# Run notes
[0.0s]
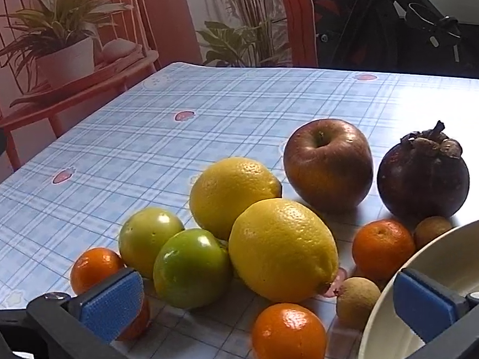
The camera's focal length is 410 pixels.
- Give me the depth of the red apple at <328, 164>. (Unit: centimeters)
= 25.8
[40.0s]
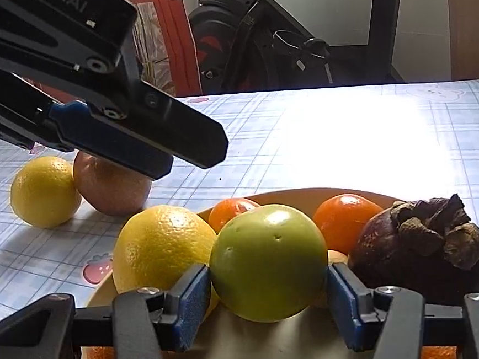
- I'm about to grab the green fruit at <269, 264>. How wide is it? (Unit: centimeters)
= 3.9
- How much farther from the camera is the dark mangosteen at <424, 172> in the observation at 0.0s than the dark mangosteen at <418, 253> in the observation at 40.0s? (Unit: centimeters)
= 9.1
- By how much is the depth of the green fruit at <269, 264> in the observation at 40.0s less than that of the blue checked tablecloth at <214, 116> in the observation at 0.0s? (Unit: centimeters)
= 34.3
